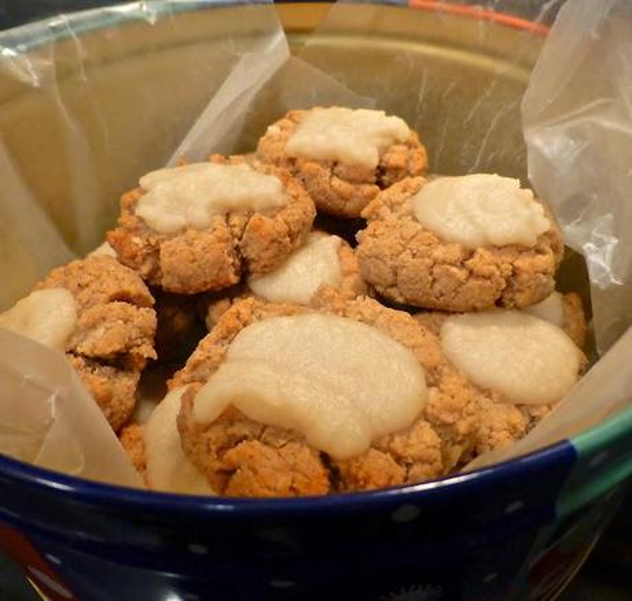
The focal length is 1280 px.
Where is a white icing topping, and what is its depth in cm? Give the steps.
Position in the image: (319, 383)
Endpoints: (215, 374), (426, 391)
Apparent size = √((426 − 215)² + (391 − 374)²) = 212 px
True size ≈ 4.5 cm
Depth = focal length × true size ÷ apparent size = 1280 × 4.5 ÷ 212 = 27.2 cm
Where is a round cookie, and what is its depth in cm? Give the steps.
Position in the image: (289, 451)
Endpoints: (179, 424), (476, 410)
Apparent size = √((476 − 179)² + (424 − 410)²) = 297 px
True size ≈ 6.3 cm
Depth = focal length × true size ÷ apparent size = 1280 × 6.3 ÷ 297 = 27.2 cm
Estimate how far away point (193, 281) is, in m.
0.326
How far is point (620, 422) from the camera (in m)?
0.234
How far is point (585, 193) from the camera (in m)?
0.344
